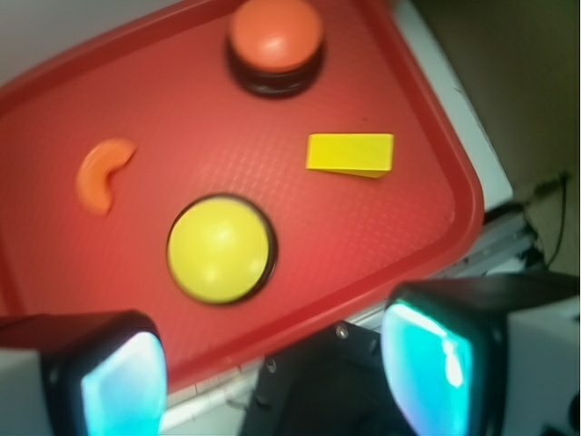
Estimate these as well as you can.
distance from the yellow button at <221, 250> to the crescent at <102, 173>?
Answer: roughly 12.5 cm
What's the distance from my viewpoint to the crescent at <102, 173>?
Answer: roughly 24.2 cm
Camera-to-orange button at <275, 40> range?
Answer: roughly 22.8 cm
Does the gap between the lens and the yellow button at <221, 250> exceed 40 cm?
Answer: no
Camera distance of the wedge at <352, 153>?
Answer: roughly 24.1 cm
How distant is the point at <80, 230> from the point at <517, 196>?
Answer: roughly 39.2 cm
